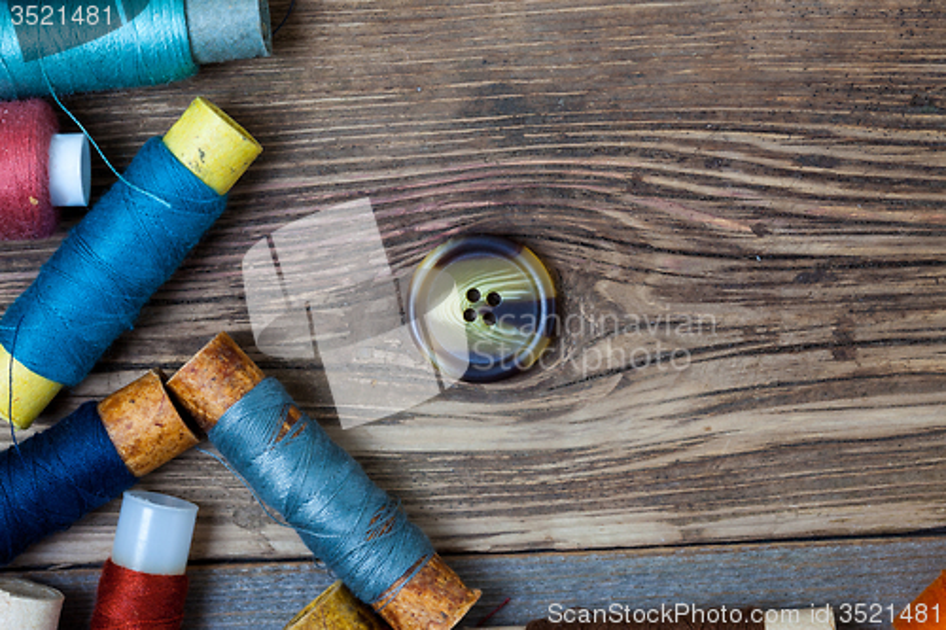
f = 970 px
From the lens, the teal thread spool at 299,447 is about 17 cm away.
The wound thread at 320,492 is at a depth of 17 cm.
Pixel 844,199 lies at roughly 18 cm from the camera.
The picture puts the yellow thread spool at 212,146 at a depth of 16 cm.
From where the picture was taken, the old button is about 18 cm away.
